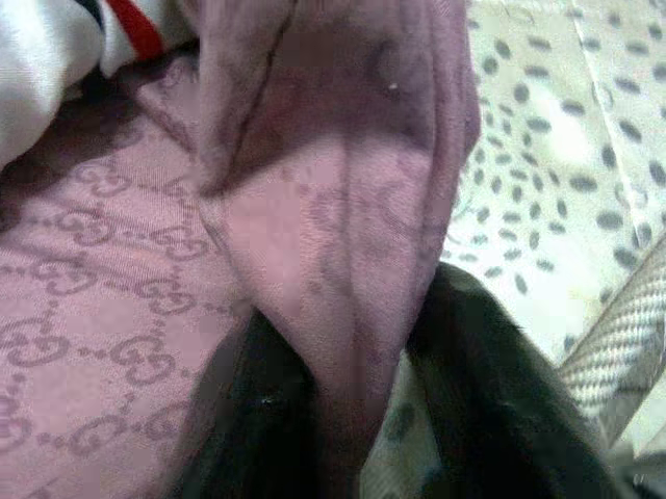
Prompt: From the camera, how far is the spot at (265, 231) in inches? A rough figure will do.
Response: 3

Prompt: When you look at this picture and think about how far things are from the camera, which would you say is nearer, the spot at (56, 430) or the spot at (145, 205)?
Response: spot at (56, 430)

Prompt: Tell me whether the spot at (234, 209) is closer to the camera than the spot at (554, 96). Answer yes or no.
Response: yes

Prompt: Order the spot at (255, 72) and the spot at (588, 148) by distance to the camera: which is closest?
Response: spot at (255, 72)

